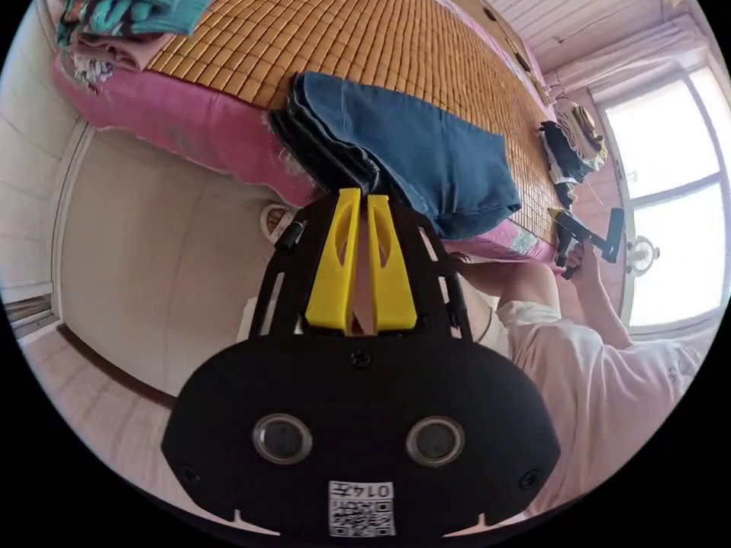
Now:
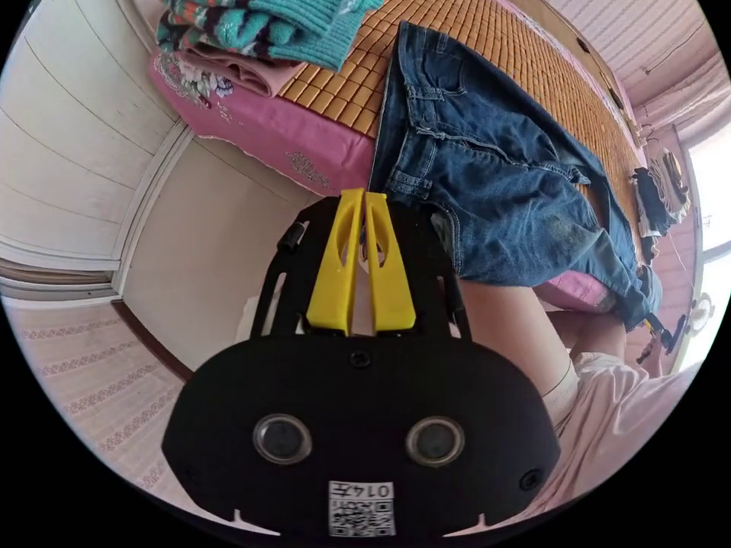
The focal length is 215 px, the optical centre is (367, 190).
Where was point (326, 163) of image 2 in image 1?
[191, 126]
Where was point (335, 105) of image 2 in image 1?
[195, 69]
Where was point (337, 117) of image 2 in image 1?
[196, 79]
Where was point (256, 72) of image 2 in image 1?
[126, 50]
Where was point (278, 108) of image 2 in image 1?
[146, 81]
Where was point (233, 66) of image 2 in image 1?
[111, 49]
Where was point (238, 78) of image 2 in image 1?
[115, 59]
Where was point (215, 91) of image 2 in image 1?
[99, 77]
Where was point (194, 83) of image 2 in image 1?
[84, 73]
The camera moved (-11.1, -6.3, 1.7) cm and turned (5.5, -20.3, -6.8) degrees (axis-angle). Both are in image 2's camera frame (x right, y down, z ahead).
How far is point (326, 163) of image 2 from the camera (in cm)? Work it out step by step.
Match in image 1: (191, 126)
Lens distortion: too large to triangulate
Depth by eye ≈ 40.9 cm
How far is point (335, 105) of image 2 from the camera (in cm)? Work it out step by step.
Match in image 1: (195, 69)
Lens distortion: too large to triangulate
Depth by eye ≈ 36.5 cm
